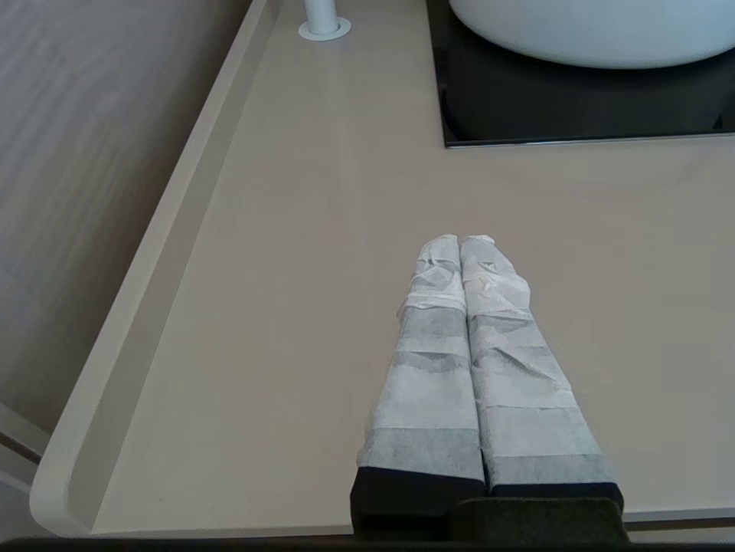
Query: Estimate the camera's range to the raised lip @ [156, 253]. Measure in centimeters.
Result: Approximately 32.6 centimeters.
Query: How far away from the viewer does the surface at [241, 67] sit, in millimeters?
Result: I'd say 469 millimeters.
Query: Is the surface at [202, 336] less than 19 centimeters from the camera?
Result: no
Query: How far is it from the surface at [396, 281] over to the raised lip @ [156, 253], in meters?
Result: Estimated: 0.150 meters.
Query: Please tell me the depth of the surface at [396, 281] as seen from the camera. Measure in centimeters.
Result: Somewhere near 31.7 centimeters.
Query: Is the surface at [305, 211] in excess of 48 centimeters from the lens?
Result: no
